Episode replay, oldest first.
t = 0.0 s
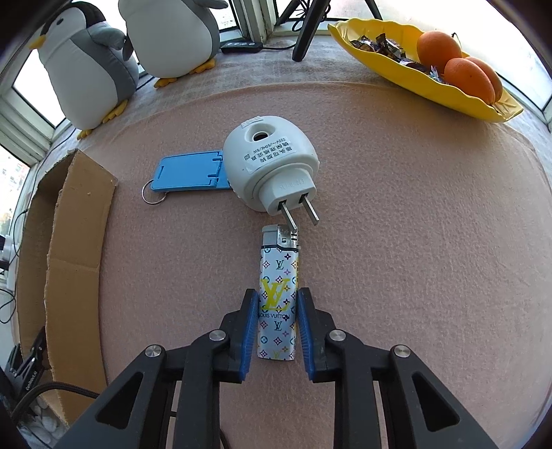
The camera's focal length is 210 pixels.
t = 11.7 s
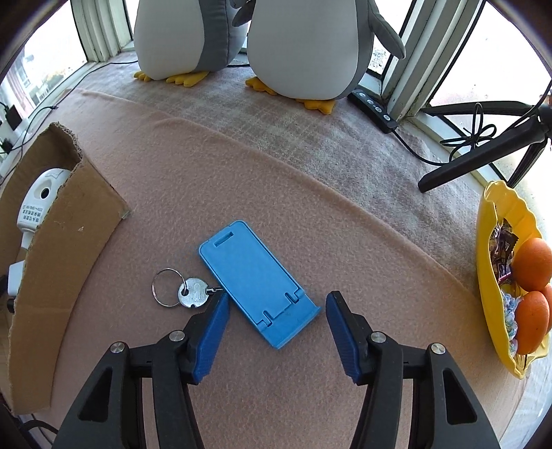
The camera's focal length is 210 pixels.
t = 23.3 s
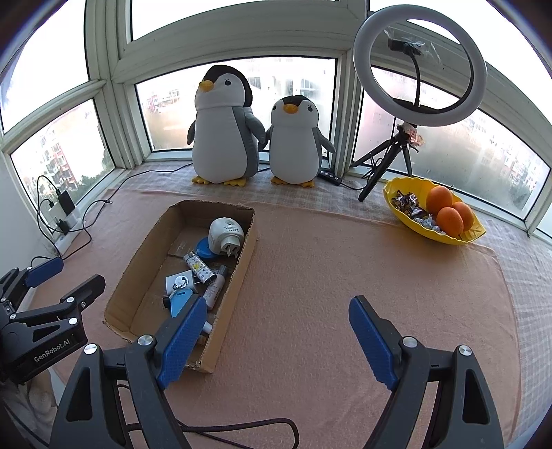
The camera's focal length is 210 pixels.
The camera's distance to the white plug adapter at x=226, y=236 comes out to 30.5 cm.
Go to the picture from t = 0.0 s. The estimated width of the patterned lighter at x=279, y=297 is 2.2 cm.
